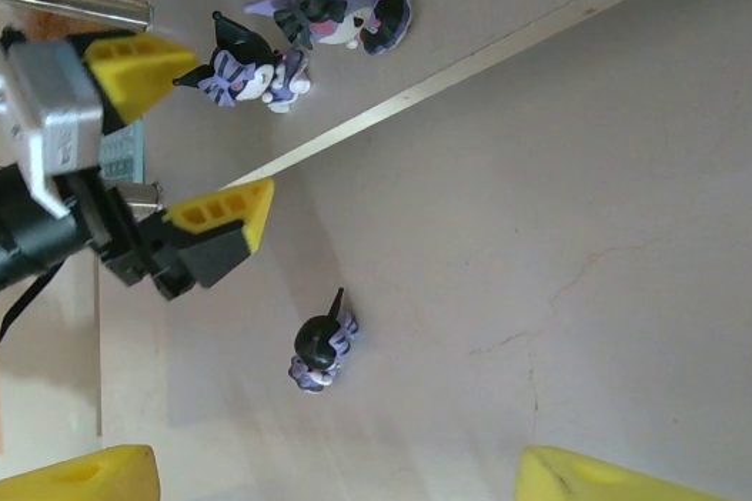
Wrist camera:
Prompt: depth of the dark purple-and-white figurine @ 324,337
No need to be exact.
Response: ~0.35 m

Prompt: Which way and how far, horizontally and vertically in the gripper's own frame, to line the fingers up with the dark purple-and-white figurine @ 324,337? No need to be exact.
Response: Left: 0.01 m, down: 0.12 m

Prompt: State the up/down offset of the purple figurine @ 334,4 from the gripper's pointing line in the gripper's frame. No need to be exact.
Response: Up: 0.07 m

